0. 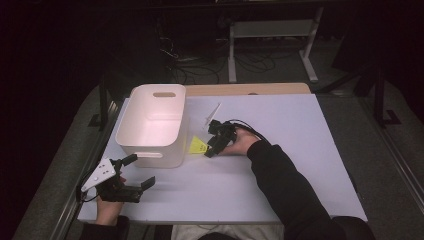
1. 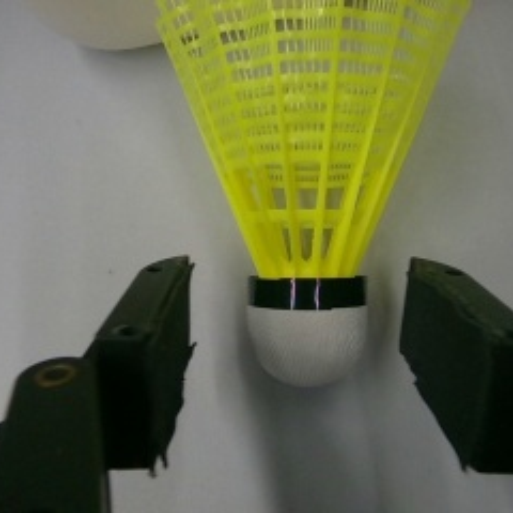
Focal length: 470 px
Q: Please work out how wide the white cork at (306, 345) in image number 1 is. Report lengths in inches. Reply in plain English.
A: That'd be about 0.9 in.
